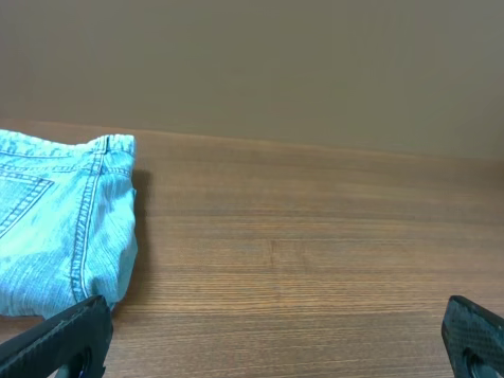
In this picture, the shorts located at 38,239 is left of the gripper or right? left
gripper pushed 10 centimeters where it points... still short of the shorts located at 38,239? yes
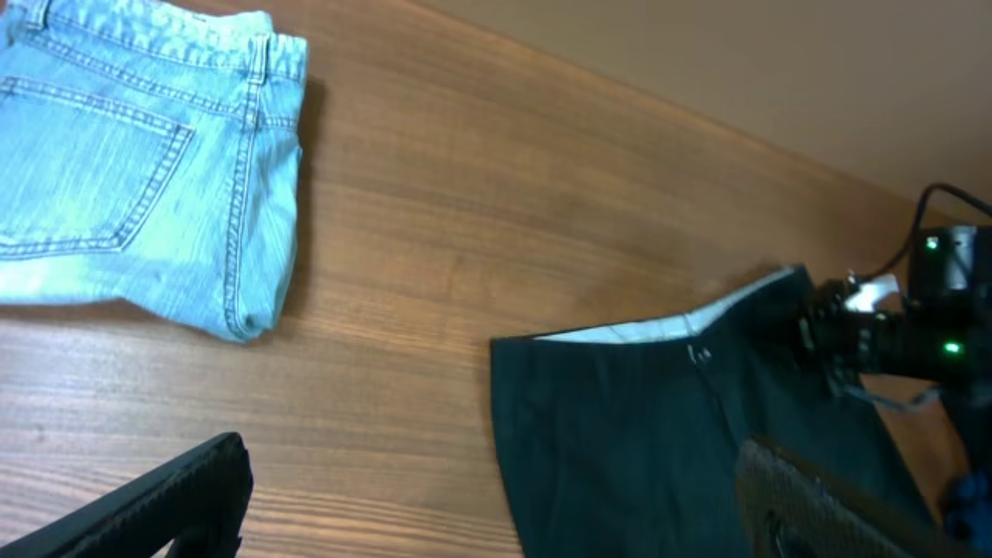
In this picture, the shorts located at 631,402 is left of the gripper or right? right
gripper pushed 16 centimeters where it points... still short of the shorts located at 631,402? yes
